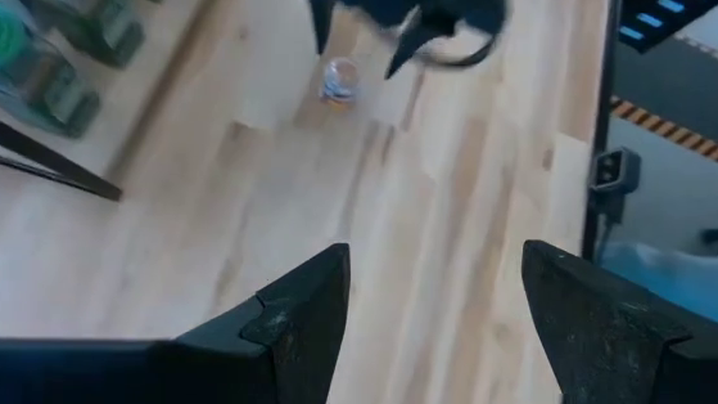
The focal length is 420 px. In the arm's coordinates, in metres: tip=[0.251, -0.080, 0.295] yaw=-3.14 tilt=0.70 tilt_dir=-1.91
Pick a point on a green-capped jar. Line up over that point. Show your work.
Green-capped jar: at (34, 84)
Spot straight below the gripper: (318, 300)
Gap right in the image ≈ -0.194 m
Gap up in the image ≈ 0.121 m
Image right, in the arm's axes = (cos(yaw), sin(yaw)) = (cos(-3.14), sin(-3.14)) = (-1.000, -0.002)
Image up, in the arm's axes = (-sin(yaw), cos(yaw)) = (0.002, -1.000)
Move = gap right × image right + gap up × image up = -0.194 × (-1.000, -0.002) + 0.121 × (0.002, -1.000) = (0.194, -0.121) m
Target = tip + move = (0.251, -0.080) + (0.194, -0.121) = (0.445, -0.201) m
Distance to move = √(0.194² + (-0.121)²) = 0.229 m
Lined up before moving (within 0.02 m)? 0.229 ≥ 0.02, so no
